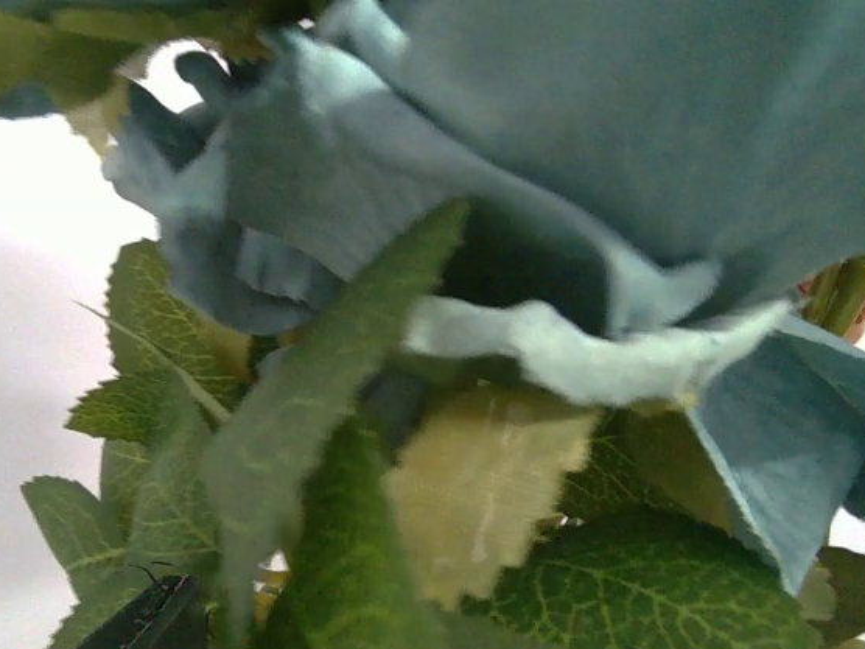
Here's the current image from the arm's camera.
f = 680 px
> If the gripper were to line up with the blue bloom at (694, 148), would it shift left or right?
Right
